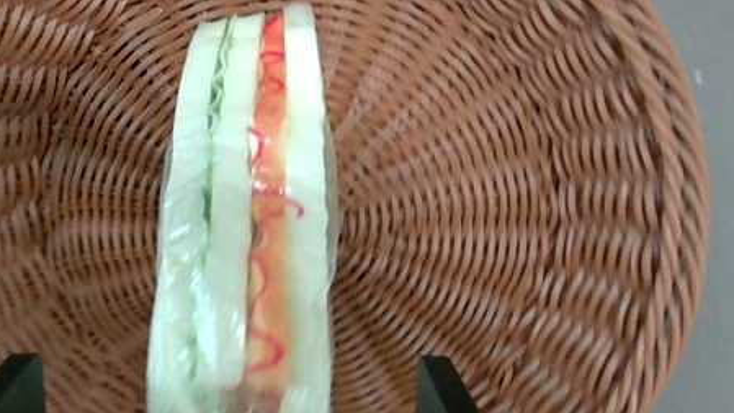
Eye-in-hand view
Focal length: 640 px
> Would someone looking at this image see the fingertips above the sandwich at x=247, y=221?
No.
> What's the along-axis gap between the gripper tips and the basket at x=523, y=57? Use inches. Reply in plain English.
The along-axis distance from the fingertips to the basket at x=523, y=57 works out to 4.0 in.
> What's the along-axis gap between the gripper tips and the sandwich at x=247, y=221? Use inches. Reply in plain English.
The along-axis distance from the fingertips to the sandwich at x=247, y=221 works out to 0.9 in.
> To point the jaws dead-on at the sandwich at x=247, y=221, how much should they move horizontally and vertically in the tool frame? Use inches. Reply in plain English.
Before approaching the sandwich at x=247, y=221, the arm must first move 0.1 in to the right and 1.3 in up.
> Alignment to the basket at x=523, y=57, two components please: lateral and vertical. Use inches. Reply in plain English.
Aiming the tool tip at the basket at x=523, y=57 without moving forward requires 4.3 in to the right and 3.1 in up.
